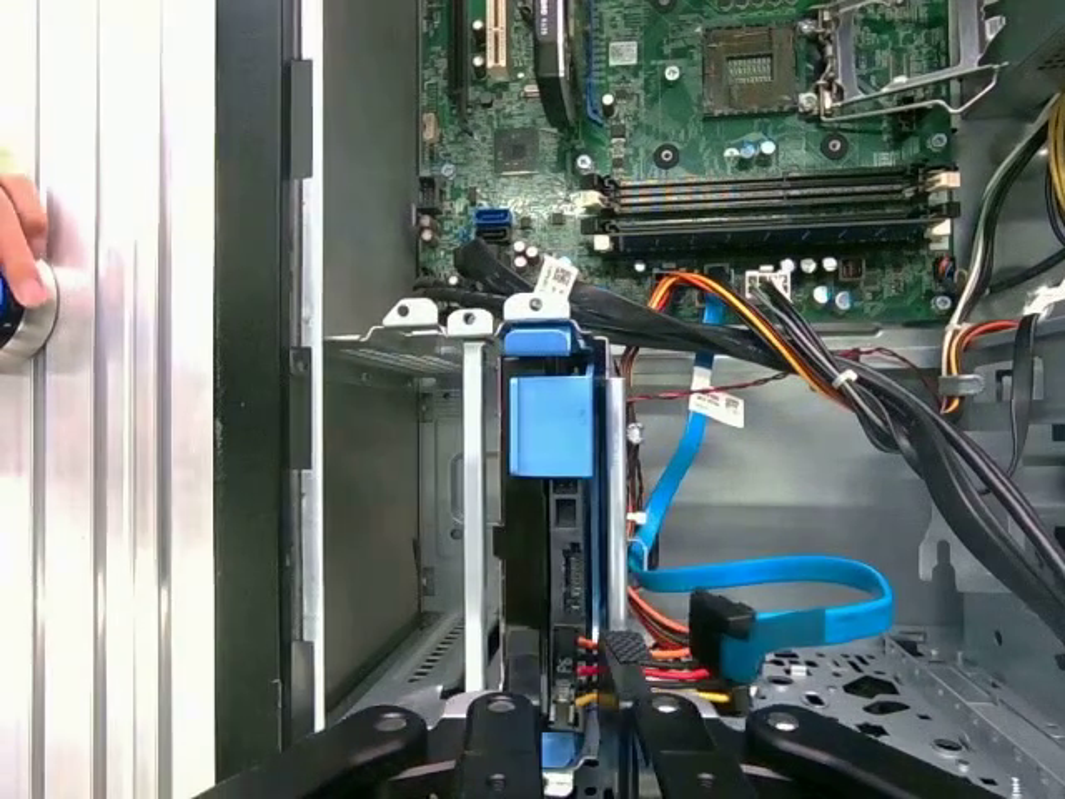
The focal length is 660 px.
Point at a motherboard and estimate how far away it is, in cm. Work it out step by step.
Location: (638, 140)
Endpoints: (421, 161), (951, 161)
Size in the image = 951 − 421 = 530 px
Physical size ≈ 24.4 cm
Depth = focal length × physical size ÷ size in the image = 660 × 24.4 ÷ 530 = 30.4 cm
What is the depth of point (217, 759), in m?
0.166
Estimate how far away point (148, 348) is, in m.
0.368
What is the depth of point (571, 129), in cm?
31.5
